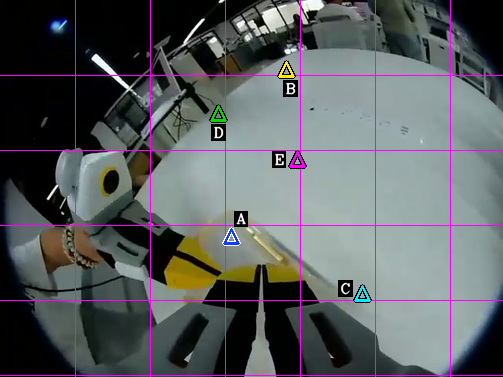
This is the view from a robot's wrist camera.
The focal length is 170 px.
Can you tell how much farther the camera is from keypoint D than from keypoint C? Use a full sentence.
Along the optical axis, keypoint D is offset behind keypoint C by 17.7 inches.
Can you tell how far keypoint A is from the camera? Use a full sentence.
Looking through the camera, keypoint A is about 10.0 inches away.
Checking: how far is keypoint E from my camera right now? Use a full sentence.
In this image, the depth of keypoint E is roughly 10.9 inches.
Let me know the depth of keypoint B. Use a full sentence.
From the lens, keypoint B is about 22.6 inches away.
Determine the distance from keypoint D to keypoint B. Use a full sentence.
Measured point to point, keypoint D and keypoint B are 14.1 inches apart.
